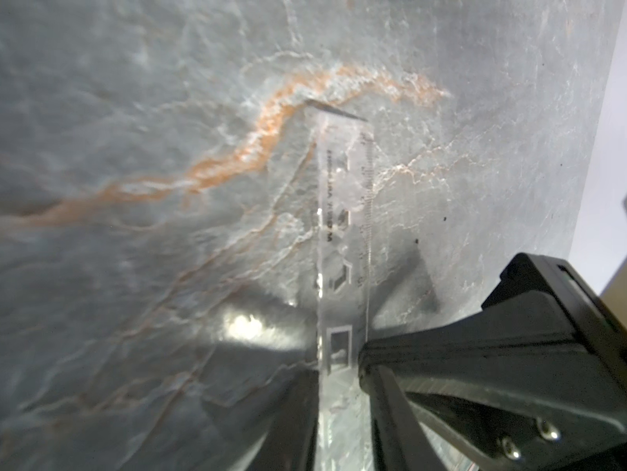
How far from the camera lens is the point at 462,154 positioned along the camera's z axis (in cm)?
13.8

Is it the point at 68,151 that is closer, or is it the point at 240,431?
the point at 68,151

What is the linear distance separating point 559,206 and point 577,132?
0.302ft

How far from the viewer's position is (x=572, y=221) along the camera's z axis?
39.1cm

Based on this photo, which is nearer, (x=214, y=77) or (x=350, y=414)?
(x=214, y=77)

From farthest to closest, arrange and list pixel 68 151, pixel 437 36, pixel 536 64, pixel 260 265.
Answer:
pixel 536 64, pixel 437 36, pixel 260 265, pixel 68 151

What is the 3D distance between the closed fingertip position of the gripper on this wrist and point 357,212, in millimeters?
58

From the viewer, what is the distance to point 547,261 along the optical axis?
110 mm

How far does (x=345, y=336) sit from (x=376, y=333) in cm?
2.3

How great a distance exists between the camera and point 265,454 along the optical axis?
0.211ft

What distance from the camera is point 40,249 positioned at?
5.3cm

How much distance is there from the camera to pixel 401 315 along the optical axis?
5.05 inches

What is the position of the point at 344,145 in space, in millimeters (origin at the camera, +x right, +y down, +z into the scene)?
(11, -28, 89)

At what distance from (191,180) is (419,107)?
9.4 centimetres

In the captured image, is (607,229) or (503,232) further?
(607,229)

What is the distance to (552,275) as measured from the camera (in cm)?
10.3

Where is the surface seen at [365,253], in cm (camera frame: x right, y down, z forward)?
(2.1, 0.7, 10.4)

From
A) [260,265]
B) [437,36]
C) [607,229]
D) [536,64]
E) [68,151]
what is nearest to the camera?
[68,151]

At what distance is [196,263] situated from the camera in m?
0.069

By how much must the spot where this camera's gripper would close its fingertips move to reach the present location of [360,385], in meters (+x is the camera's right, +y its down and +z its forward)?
(0.010, 0.008, 0.013)

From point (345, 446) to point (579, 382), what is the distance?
0.297 ft

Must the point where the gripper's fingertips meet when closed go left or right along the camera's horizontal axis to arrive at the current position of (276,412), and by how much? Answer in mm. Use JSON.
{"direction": "left", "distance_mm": 22}

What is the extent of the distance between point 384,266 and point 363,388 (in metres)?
0.047

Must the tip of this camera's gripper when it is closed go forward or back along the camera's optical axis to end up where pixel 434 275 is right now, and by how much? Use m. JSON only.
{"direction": "forward", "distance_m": 0.047}

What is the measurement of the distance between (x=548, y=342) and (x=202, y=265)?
0.111 m

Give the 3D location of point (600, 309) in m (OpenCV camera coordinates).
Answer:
(0.113, 0.027, 0.093)

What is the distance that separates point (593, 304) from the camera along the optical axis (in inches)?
3.73
